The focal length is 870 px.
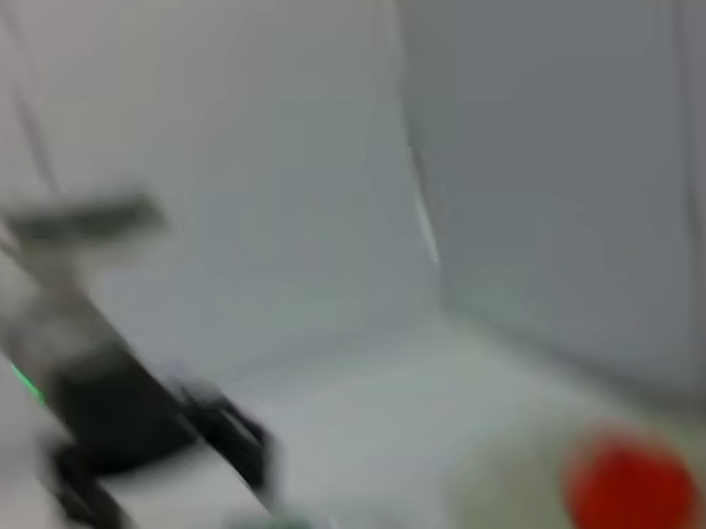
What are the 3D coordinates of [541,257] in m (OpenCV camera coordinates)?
(0.192, -0.007, 0.886)

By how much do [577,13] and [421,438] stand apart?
0.40 m

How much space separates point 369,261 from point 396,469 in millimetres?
353

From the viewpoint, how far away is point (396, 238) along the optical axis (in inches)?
42.21

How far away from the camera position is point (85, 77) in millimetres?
891

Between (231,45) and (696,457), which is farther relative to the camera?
(231,45)

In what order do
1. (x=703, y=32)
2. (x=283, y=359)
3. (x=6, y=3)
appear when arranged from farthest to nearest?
(x=283, y=359), (x=6, y=3), (x=703, y=32)

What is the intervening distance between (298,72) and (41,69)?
26.8 centimetres

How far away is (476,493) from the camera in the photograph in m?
0.64

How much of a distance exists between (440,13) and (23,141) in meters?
0.45

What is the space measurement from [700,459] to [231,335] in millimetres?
541

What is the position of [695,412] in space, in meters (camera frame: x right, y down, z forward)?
(0.291, 0.126, 0.741)

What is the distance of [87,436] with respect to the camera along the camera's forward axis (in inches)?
19.26

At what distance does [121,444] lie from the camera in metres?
0.49

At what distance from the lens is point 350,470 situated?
77.6cm

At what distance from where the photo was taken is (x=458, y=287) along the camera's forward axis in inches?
41.64

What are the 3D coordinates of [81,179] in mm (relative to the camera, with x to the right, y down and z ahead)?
(-279, -88, 910)

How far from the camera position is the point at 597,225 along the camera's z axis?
0.79 metres

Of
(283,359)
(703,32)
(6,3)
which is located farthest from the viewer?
(283,359)

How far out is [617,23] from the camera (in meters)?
0.71

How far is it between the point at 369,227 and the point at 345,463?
0.35 meters

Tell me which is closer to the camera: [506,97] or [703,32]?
[703,32]

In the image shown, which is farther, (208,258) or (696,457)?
(208,258)
